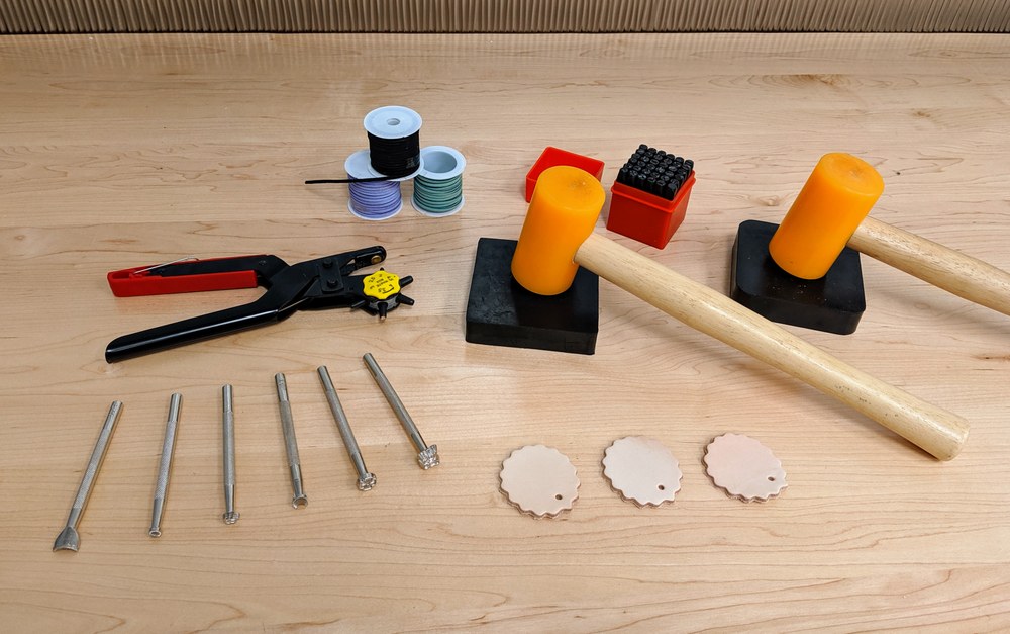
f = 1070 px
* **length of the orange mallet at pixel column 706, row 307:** 293 millimetres
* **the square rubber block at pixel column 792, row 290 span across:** 91 millimetres
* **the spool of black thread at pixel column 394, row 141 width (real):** 48 millimetres
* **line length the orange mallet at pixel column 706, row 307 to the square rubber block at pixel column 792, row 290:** 88 millimetres
